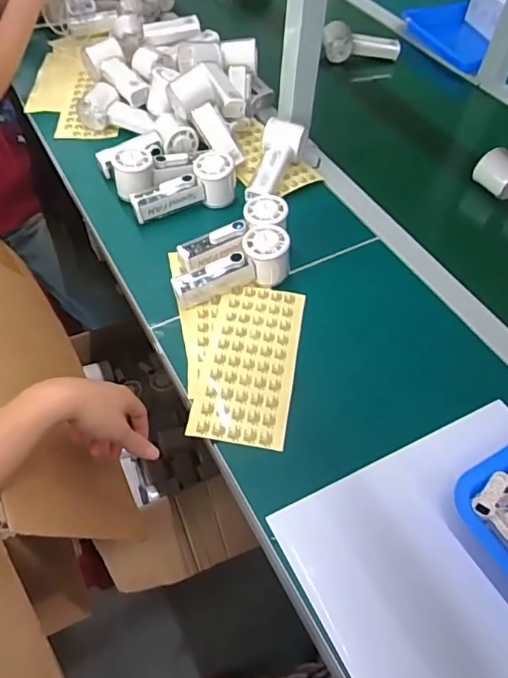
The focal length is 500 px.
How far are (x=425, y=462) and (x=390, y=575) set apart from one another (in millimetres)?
121

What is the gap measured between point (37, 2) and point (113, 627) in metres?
1.237

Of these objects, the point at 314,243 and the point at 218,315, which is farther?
the point at 314,243

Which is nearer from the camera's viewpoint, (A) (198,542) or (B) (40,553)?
(B) (40,553)

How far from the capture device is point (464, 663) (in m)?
0.417

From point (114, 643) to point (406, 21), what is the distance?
1509 mm

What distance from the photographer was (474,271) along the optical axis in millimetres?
897

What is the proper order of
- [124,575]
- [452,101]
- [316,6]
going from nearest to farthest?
[316,6], [124,575], [452,101]

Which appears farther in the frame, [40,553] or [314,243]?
[314,243]

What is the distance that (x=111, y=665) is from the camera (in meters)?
1.054

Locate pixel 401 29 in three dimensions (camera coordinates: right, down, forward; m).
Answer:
(0.328, -0.689, 1.160)

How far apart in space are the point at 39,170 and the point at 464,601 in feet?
3.480

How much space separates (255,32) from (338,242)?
4.853 ft

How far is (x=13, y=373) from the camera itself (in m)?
0.511

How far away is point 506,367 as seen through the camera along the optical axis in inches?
23.79

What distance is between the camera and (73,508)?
1.520 feet

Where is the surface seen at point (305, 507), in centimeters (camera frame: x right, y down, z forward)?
(5.2, 17.1, 50.3)

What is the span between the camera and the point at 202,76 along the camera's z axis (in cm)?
76.6

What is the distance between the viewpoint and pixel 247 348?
59.4cm

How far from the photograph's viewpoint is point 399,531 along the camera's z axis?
0.479 meters

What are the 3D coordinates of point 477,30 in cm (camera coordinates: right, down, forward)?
(50.5, -69.8, 118.3)

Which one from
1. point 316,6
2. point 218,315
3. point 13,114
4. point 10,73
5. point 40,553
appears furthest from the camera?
point 13,114

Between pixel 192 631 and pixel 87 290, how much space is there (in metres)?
0.785
